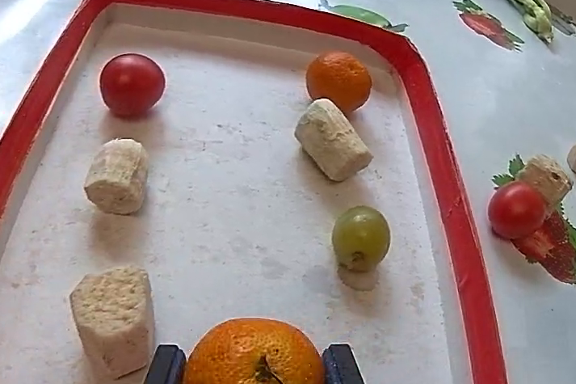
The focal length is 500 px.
**Imagine looking back at the camera from the far side of the scene. Would the beige chunk be on your left or right compared to the red tomato seen at (x=132, y=86)?
A) right B) left**
B

**Camera's view: is rightward or leftward the way to push the green tomato seen at (x=359, y=236) so it ends up touching the red tomato seen at (x=132, y=86)?
A) leftward B) rightward**
A

**If a hook dragged the beige chunk horizontally until it lined up with the picture's centre, would it move left or right?
A) left B) right**
A

**After spinning the image half a turn, is the red-rimmed tray seen at (x=467, y=267) on the right-hand side?
A) yes B) no**
B

**If the items were numbered upward starting from the bottom of the picture, which of the beige chunk or the red tomato seen at (x=132, y=86) gets the larger number?
A) the beige chunk B) the red tomato**
B

